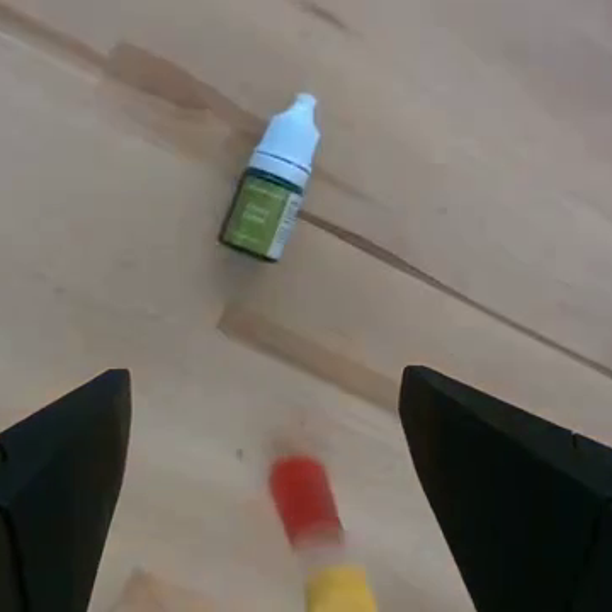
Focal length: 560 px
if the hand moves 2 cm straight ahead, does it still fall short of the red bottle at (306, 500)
yes
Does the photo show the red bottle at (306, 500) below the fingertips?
yes
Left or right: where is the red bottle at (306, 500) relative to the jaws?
right
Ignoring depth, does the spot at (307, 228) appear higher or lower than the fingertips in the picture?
higher
